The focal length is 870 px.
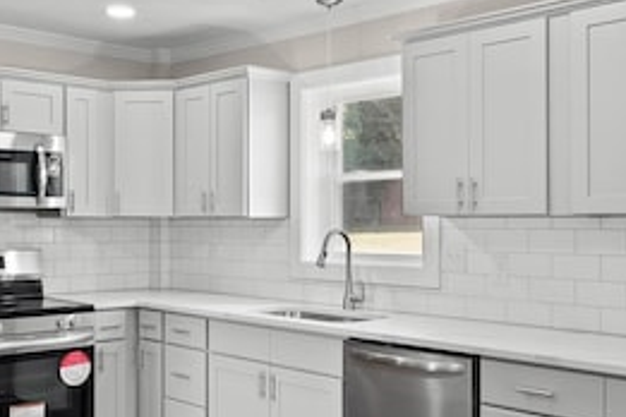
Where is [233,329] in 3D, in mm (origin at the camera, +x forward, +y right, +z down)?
(4258, -396, 597)

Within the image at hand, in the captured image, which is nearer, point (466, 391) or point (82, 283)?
point (466, 391)

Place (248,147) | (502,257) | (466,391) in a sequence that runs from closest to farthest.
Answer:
(466,391) → (502,257) → (248,147)

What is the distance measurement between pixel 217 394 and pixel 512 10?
7.46 ft

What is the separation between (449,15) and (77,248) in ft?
8.67

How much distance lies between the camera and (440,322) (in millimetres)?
4016

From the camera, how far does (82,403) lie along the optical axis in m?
4.46

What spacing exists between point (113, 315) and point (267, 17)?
1.87 meters

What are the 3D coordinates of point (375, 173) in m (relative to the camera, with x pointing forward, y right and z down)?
(4.69, 0.32, -0.18)

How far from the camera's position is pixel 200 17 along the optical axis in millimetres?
4905

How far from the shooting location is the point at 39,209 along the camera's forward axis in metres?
4.81

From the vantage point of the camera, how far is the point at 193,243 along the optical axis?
5.61 metres

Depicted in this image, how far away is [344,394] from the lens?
3.70 metres

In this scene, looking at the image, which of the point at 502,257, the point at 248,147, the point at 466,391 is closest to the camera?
the point at 466,391

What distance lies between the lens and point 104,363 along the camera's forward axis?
4.66 metres

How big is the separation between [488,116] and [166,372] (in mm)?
2200

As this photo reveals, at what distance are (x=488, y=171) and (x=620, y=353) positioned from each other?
36.7 inches

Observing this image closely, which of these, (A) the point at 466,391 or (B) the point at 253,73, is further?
(B) the point at 253,73

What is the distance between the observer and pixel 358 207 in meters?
4.79

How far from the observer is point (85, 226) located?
17.6 ft

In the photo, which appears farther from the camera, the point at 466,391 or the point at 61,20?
the point at 61,20

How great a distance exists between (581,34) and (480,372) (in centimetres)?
132

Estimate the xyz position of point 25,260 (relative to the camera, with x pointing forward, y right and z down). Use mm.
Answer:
(5017, -1710, 306)
